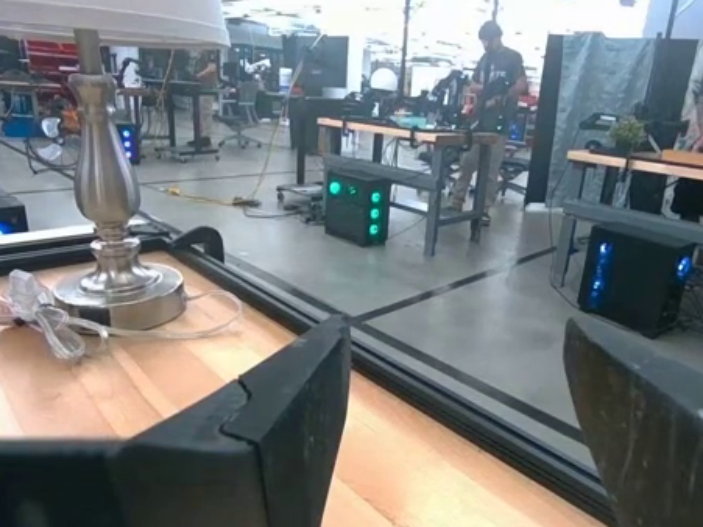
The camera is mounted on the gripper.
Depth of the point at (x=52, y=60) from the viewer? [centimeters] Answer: It's 454.5 cm away.
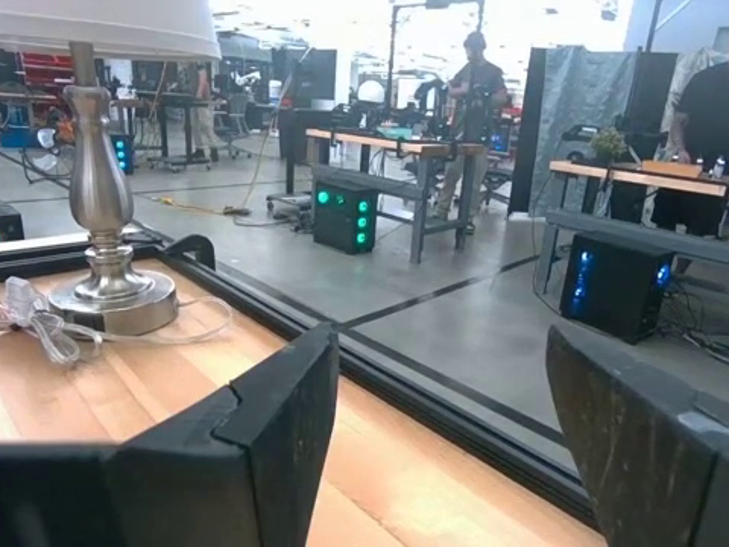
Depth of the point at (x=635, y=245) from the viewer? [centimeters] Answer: It's 253.5 cm away.
